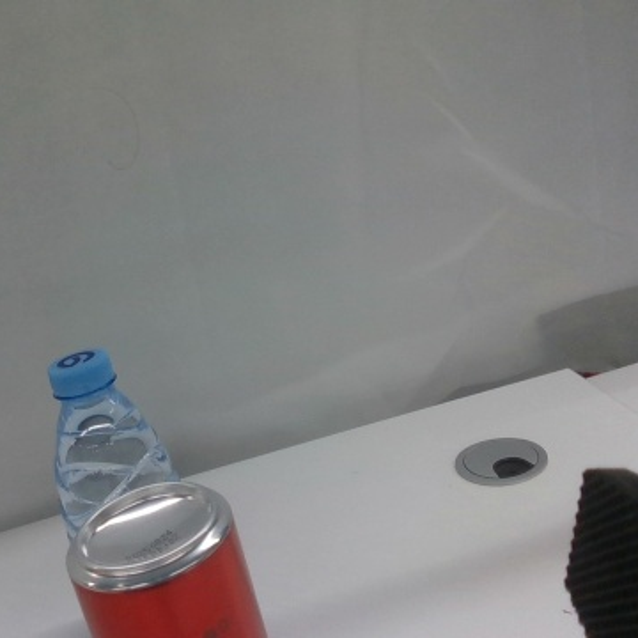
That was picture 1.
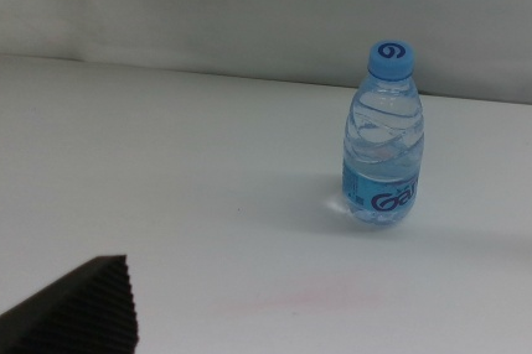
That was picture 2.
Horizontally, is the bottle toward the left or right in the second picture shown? Right.
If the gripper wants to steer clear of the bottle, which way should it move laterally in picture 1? Right.
